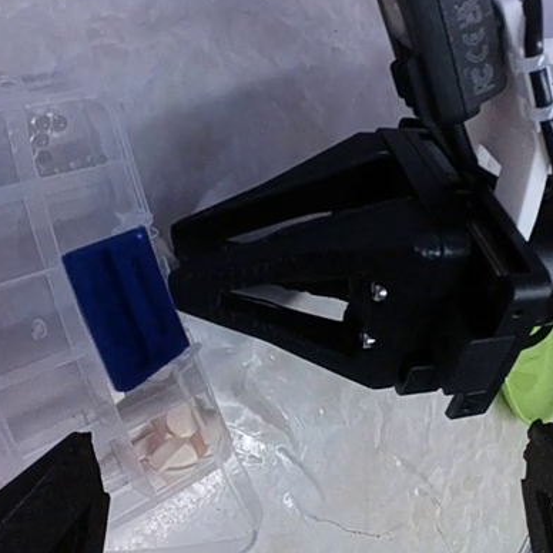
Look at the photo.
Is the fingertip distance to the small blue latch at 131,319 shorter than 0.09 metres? Yes.
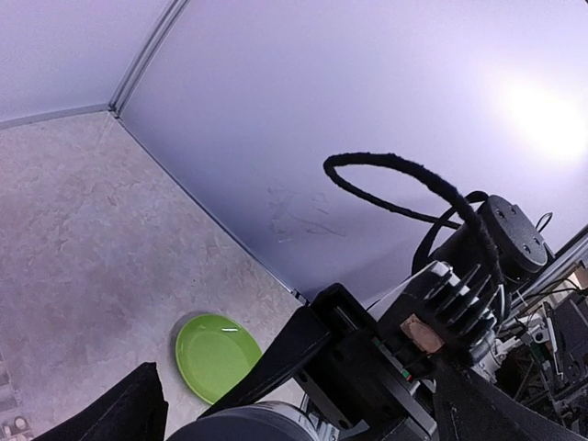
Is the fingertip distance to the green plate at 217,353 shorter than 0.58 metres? Yes.
